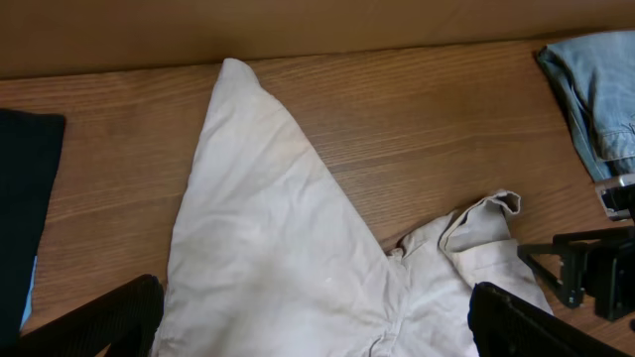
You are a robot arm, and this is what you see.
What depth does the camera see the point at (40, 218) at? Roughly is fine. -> Roughly 13 inches
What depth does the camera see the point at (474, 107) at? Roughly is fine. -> Roughly 20 inches
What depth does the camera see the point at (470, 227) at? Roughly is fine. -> Roughly 17 inches
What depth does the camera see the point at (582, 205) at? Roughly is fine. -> Roughly 20 inches
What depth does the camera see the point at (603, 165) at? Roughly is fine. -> Roughly 20 inches
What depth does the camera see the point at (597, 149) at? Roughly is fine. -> Roughly 19 inches
